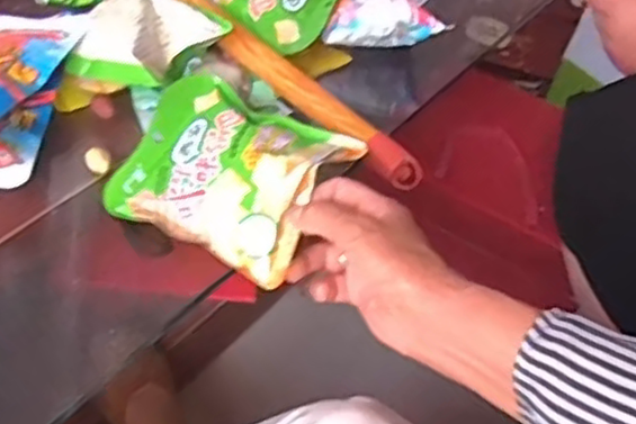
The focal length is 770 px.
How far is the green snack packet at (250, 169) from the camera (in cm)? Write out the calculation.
Endpoints: (117, 168), (294, 255)
Real span ≈ 13.5 cm
Span in pixels = √((294 - 117)² + (255 - 168)²) = 197 px
Depth = focal length × real span / span in pixels = 770 × 13.5 / 197 = 52.8 cm
